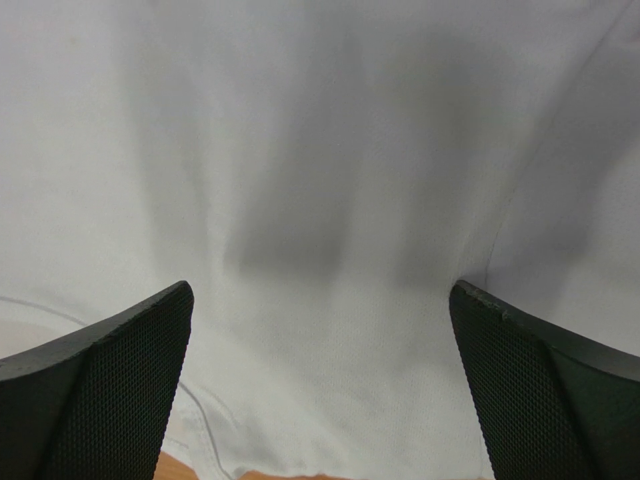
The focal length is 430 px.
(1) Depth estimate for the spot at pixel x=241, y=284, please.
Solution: About 17.6cm from the camera.
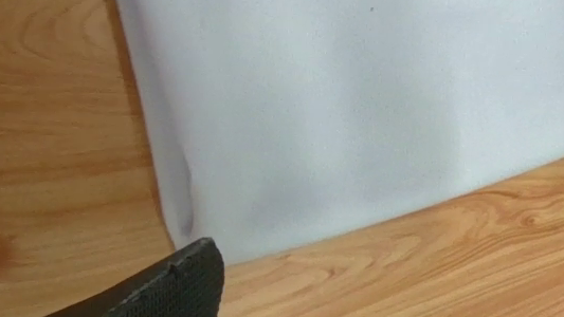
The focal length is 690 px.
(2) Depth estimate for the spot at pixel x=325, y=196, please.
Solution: About 21.1cm from the camera.
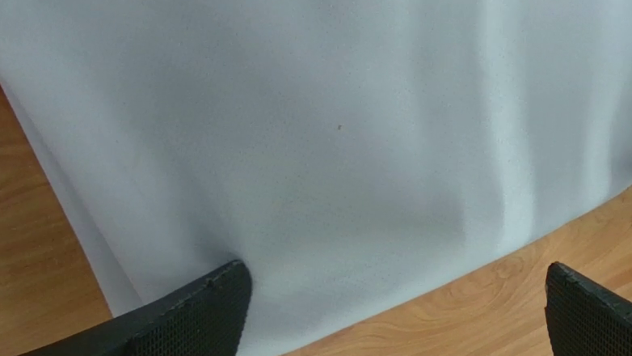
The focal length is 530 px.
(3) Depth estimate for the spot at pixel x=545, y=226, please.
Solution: About 20.6cm from the camera.
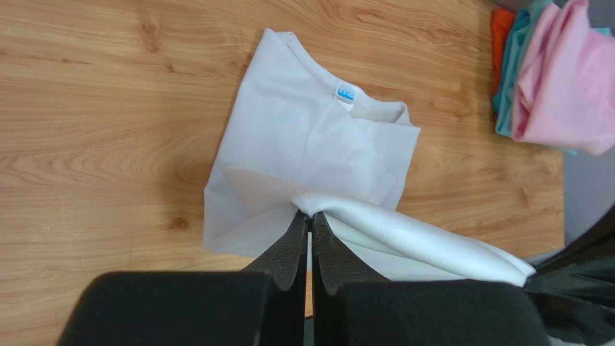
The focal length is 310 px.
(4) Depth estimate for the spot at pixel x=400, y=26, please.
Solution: About 42.3cm from the camera.
